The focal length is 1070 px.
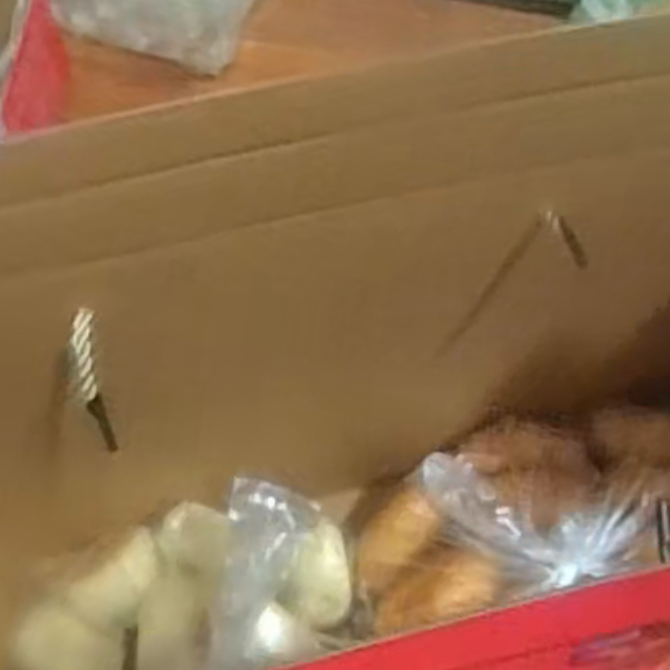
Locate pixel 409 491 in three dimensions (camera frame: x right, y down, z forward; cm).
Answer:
(3.4, 7.1, 48.4)

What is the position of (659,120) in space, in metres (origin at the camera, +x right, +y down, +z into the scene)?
(0.100, -0.066, 0.322)

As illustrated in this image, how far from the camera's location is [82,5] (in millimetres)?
819

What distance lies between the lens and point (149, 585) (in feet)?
1.58

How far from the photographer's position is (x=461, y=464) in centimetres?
48.3

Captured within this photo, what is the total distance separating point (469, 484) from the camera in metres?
0.47

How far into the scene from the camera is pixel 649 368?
489 mm

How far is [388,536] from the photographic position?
483 millimetres

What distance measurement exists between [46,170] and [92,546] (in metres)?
0.28

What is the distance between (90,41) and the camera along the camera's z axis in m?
0.81

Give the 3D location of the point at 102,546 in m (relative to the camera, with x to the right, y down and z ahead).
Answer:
(-0.114, 0.104, 0.536)

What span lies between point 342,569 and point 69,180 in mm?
254

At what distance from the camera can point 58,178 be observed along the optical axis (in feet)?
0.98

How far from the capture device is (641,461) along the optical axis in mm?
453
